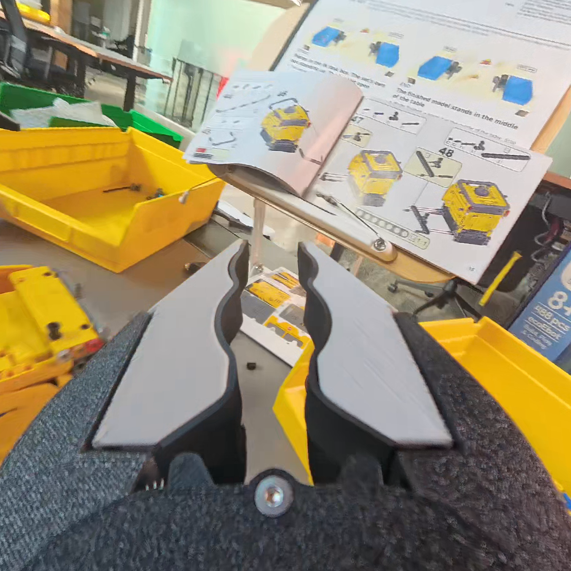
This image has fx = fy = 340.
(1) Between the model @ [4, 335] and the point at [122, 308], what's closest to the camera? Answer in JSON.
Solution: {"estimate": "model @ [4, 335]"}
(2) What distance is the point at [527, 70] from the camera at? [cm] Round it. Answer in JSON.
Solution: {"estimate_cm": 31}
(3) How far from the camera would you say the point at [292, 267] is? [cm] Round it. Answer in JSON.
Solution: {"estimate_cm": 62}
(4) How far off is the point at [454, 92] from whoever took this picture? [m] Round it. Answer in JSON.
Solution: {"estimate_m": 0.33}
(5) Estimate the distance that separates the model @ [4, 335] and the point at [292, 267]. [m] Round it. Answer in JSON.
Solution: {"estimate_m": 0.46}
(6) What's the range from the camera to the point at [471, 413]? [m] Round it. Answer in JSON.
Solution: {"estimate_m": 0.07}
